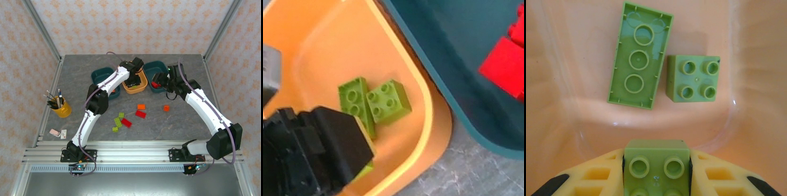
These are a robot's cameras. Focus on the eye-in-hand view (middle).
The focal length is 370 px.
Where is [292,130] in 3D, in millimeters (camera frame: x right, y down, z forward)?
(-62, 20, 225)

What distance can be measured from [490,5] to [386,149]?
16.0 centimetres

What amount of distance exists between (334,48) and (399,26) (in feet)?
0.475

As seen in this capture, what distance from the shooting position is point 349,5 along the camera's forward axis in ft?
1.390

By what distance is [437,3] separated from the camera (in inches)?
14.09

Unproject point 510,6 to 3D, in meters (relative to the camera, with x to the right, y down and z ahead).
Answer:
(0.097, -0.075, 0.317)

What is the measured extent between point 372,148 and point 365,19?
0.175m

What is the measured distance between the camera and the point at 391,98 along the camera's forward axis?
33.7cm

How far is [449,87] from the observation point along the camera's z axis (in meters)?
0.267

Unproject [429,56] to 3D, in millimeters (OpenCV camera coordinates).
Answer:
(27, -31, 283)

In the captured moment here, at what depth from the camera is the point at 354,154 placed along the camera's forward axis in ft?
0.833

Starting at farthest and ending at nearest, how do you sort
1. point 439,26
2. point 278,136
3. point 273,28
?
point 273,28 → point 439,26 → point 278,136

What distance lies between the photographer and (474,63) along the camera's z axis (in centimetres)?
32.2

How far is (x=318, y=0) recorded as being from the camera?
418 mm

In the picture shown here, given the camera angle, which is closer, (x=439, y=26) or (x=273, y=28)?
(x=439, y=26)

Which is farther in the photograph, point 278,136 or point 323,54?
point 323,54

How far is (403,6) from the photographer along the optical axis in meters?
0.323

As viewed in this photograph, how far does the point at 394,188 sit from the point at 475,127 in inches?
3.88

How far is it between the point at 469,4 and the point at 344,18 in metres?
0.149

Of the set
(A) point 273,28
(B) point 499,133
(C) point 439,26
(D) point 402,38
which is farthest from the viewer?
(A) point 273,28

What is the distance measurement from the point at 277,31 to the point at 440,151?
0.780 ft

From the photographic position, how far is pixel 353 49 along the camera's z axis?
1.339 ft

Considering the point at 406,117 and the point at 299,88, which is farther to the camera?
the point at 299,88
